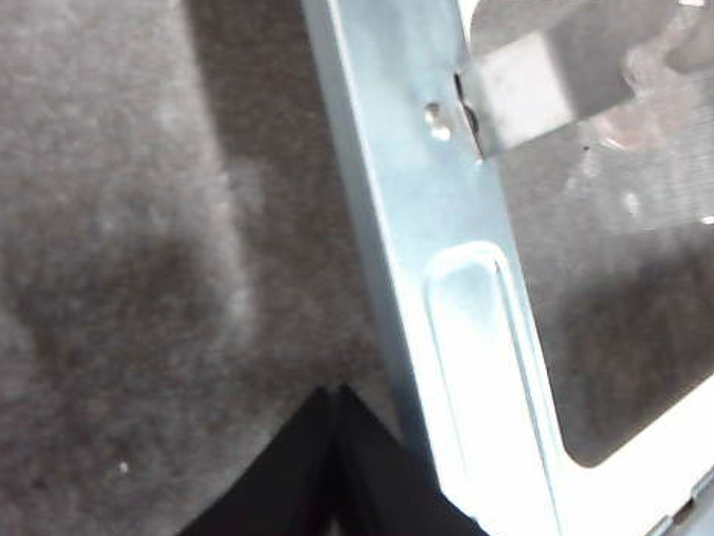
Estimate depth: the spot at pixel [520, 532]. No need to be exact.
Approx. 0.11 m
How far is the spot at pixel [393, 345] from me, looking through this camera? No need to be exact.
Approx. 0.10 m
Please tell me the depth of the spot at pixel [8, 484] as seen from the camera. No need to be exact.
Approx. 0.10 m
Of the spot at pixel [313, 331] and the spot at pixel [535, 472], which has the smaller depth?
The spot at pixel [535, 472]
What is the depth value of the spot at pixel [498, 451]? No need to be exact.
Approx. 0.11 m
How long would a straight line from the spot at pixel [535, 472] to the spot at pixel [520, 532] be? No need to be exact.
Approx. 0.01 m
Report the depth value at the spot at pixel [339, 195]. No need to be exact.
Approx. 0.15 m
